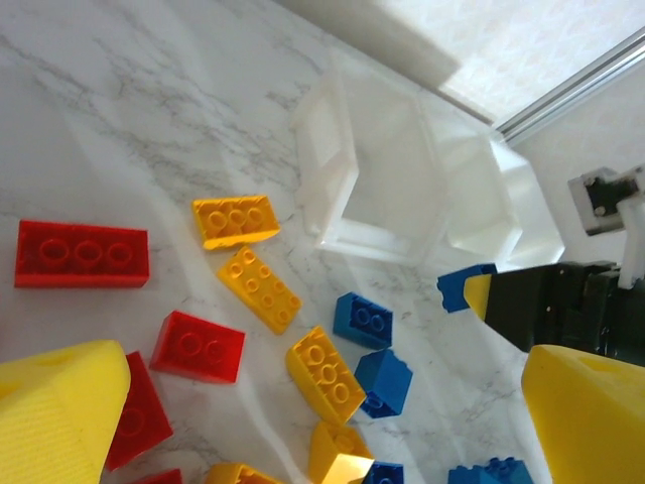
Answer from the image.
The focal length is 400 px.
Considering the long red lego at [56, 254] and the blue lego at [381, 373], which is farther from the gripper's fingertip position?
A. the long red lego
B. the blue lego
Answer: B.
If the robot picked up the yellow lego at [328, 385], would it need to carry it left or right to reach the long red lego at [56, 254]?
A. right
B. left
Answer: B.
Where is the yellow lego at [328, 385] vertically in the frame compared to the long red lego at [56, 254], up or down?
A. down
B. up
Answer: A.
